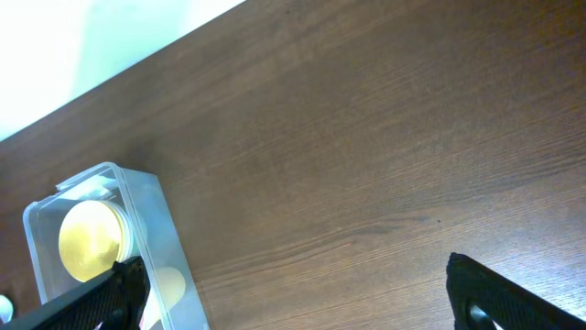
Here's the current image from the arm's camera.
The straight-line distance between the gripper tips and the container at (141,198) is 40.4 centimeters.
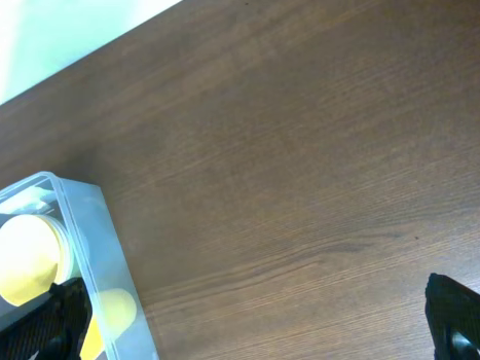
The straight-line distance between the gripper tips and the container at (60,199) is 39.0 centimeters.
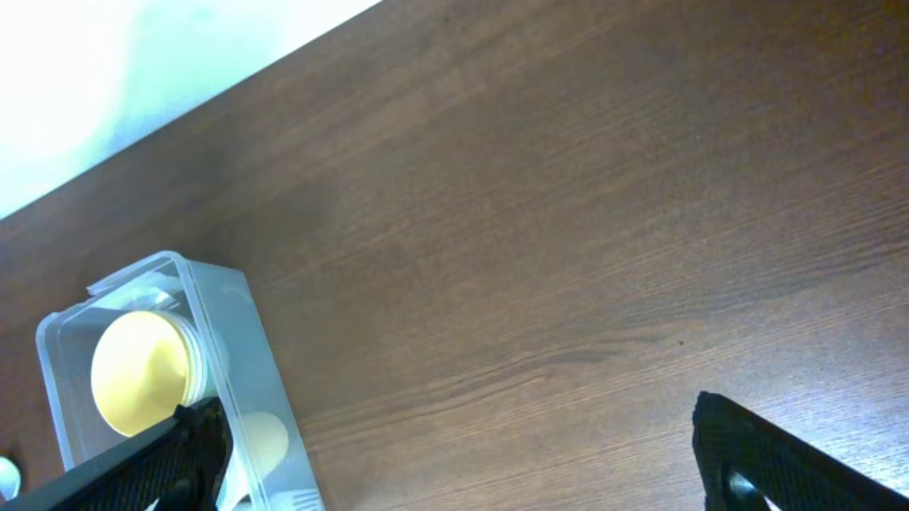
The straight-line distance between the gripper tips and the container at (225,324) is 39.6 centimeters.
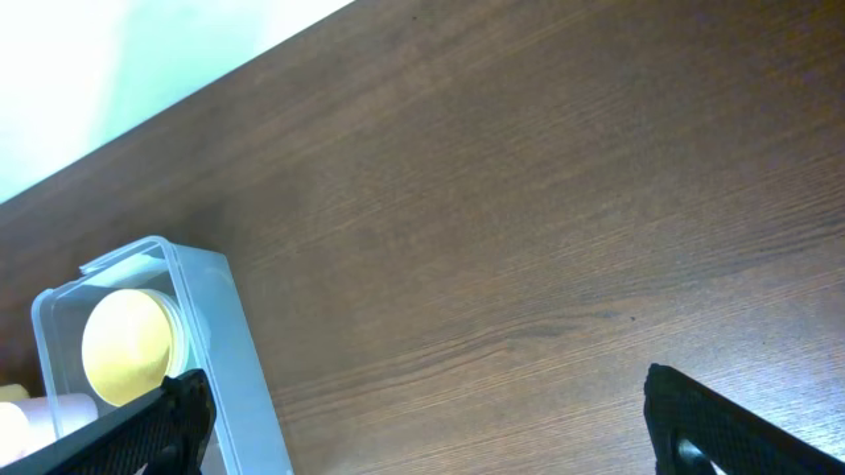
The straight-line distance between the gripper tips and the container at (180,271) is 38.9 centimeters.
